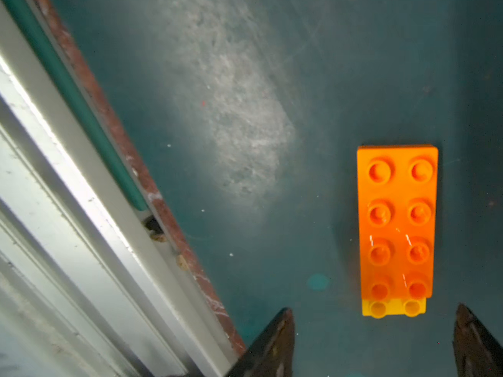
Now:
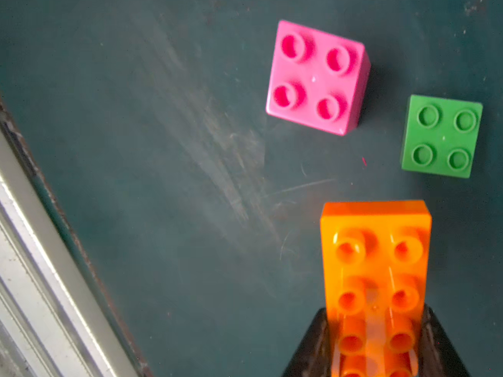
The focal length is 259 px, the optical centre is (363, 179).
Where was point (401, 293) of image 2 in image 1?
moved
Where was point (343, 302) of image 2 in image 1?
moved
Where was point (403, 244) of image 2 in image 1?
moved
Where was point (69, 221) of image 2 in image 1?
out of view
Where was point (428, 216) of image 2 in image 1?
moved
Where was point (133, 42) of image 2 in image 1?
out of view
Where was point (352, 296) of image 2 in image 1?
moved
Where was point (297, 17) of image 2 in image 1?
out of view
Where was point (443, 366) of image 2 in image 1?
on the gripper
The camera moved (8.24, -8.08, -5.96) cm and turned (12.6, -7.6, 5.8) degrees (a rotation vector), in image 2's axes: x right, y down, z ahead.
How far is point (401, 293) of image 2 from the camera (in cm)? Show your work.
Match in image 1: it moved, so can't triangulate
Estimated depth ≈ 8.3 cm
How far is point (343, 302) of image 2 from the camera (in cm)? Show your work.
Match in image 1: it moved, so can't triangulate
Estimated depth ≈ 7.9 cm
